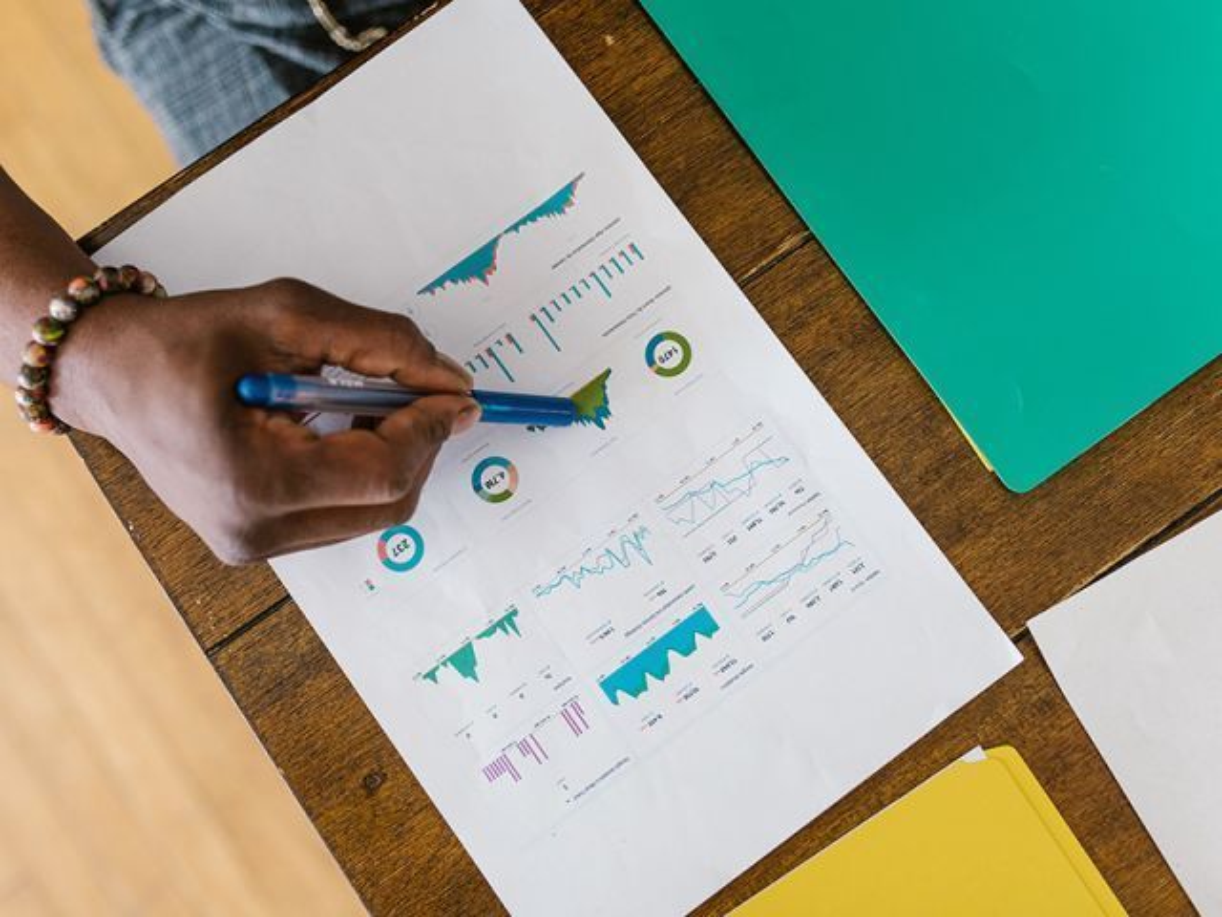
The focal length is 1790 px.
What's the grasp width for the blue pen? Roughly is fine.
Answer: 1 cm.
I want to know how far the blue pen seen at (394, 400) is from the beaded bracelet seen at (60, 333). Roughly is fine.
Answer: 13 cm.
What would the blue pen measure tip to tip? Roughly is fine.
Answer: 12 cm.
